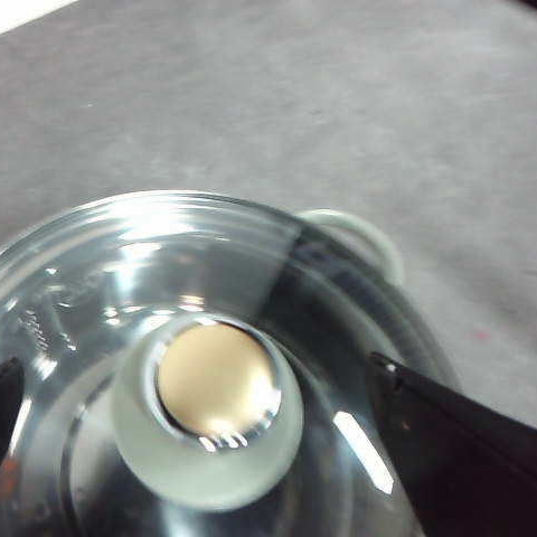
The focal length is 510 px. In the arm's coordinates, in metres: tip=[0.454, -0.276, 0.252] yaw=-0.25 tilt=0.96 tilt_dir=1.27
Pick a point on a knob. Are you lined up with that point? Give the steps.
Knob: at (208, 421)
Spot straight below the gripper: (187, 418)
Gap right in the image ≈ 0.006 m
Gap up in the image ≈ 0.000 m
Image right, in the arm's axes = (cos(yaw), sin(yaw)) = (cos(-0.25), sin(-0.25)) = (0.969, -0.247)
Image up, in the arm's axes = (-sin(yaw), cos(yaw)) = (0.247, 0.969)
Move = gap right × image right + gap up × image up = 0.006 × (0.969, -0.247) + 0.000 × (0.247, 0.969) = (0.006, -0.001) m
New position = tip + move = (0.454, -0.276) + (0.006, -0.001) = (0.460, -0.277) m
Length of the move = √(0.006² + (-0.001)²) = 0.006 m
Lined up (within 0.02 m)? 0.006 < 0.02, so yes
